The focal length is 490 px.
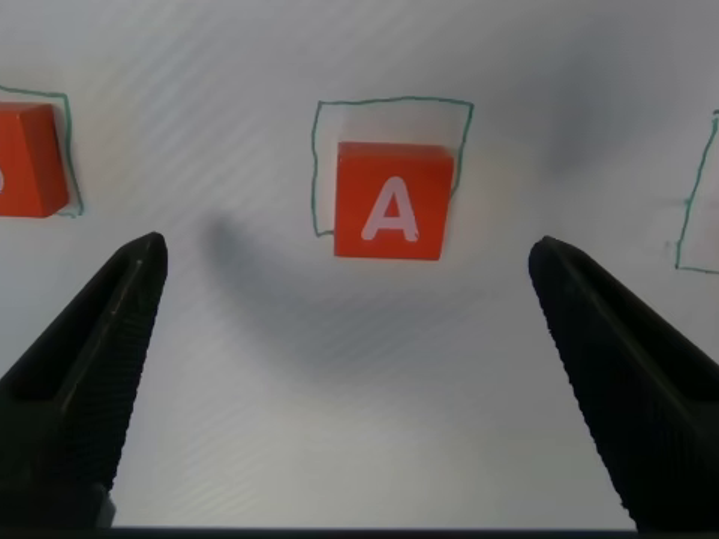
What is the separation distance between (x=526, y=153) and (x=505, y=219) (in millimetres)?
20

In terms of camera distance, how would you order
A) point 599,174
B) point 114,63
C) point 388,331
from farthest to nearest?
point 388,331, point 599,174, point 114,63

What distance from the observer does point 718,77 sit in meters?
0.13

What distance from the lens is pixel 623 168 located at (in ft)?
0.47

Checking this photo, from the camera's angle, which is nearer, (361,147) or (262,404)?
(361,147)

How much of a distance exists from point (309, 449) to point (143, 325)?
0.10m

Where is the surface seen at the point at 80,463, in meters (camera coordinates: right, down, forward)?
(-0.045, 0.031, 0.073)

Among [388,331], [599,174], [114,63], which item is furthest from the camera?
[388,331]

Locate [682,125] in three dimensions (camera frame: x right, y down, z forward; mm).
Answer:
(86, -39, 138)

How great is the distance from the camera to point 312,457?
0.615 ft

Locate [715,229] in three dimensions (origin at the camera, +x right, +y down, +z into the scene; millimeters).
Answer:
(104, -12, 153)

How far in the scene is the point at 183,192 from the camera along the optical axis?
0.14 meters

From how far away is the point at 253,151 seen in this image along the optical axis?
135 millimetres

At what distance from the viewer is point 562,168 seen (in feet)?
0.47

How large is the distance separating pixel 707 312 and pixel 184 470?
194mm

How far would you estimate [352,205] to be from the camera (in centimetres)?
12.7

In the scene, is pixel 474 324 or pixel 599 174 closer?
pixel 599 174

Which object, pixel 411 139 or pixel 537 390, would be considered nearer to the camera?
pixel 411 139

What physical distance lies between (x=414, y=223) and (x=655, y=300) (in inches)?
3.47

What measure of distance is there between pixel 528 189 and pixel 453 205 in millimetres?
21

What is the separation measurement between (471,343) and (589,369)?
65 mm

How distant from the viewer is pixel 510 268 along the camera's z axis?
6.12 inches

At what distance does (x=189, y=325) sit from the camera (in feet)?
0.52
